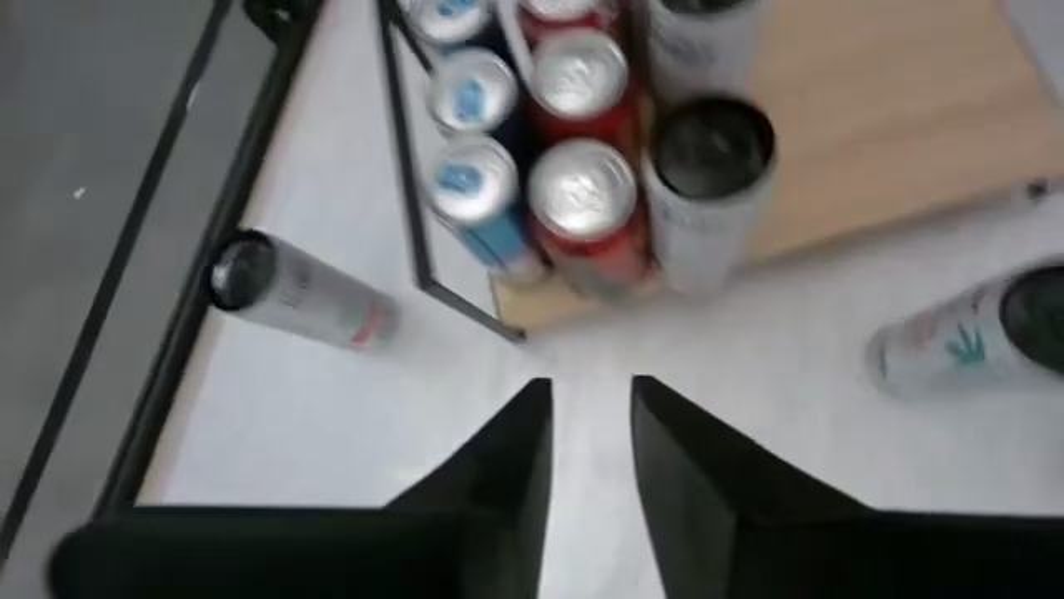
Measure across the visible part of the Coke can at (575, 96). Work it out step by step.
Physical size: about 5.6 cm
Edge pixels: (534, 96), (635, 96)
Size in pixels = 635 - 534 = 101 px
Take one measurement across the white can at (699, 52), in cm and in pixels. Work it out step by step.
Physical size: about 5.5 cm
Edge pixels: (649, 52), (755, 52)
Size in pixels = 755 - 649 = 106 px
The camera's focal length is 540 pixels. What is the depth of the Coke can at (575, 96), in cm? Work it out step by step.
Distance = focal length * physical size / size in pixels = 540 * 5.6 / 101 = 29.9 cm
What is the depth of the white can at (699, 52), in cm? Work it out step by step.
Distance = focal length * physical size / size in pixels = 540 * 5.5 / 106 = 28.0 cm
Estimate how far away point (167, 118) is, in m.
1.757
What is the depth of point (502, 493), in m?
0.062
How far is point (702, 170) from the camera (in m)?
0.236
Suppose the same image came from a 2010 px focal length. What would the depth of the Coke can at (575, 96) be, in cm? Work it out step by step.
Distance = focal length * physical size / size in pixels = 2010 * 5.6 / 101 = 111.4 cm
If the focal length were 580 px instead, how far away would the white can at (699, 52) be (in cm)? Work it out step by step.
Distance = focal length * physical size / size in pixels = 580 * 5.5 / 106 = 30.1 cm
